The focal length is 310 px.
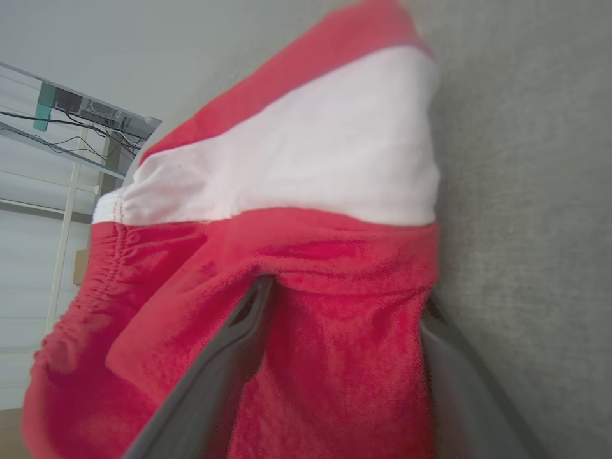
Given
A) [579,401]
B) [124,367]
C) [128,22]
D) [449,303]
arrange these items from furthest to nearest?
[128,22]
[124,367]
[449,303]
[579,401]

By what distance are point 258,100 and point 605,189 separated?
0.102m

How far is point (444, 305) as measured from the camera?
0.074 metres

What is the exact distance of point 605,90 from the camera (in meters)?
0.058

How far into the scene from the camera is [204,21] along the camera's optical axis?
56.5cm

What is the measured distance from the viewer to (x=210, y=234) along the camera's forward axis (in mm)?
132

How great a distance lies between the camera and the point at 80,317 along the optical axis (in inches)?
5.42

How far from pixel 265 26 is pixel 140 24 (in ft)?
1.688

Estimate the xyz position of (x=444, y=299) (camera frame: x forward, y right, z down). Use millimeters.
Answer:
(75, 34, 17)

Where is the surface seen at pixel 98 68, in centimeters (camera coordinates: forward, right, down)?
(73.9, -47.5, -37.0)

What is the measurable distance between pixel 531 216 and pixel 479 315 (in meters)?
0.025

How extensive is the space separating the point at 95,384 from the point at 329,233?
0.120 meters

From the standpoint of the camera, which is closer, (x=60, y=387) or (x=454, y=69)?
(x=454, y=69)

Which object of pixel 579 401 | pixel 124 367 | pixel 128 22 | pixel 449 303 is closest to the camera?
pixel 579 401

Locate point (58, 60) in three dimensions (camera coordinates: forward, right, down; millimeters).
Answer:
(715, -550, -375)

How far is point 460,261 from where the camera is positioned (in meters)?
0.073

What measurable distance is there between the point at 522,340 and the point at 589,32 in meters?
0.070

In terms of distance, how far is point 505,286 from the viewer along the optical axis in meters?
0.064

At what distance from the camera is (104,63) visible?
0.719 meters

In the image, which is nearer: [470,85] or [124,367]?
[470,85]

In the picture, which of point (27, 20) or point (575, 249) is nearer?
point (575, 249)

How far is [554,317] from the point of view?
57 millimetres
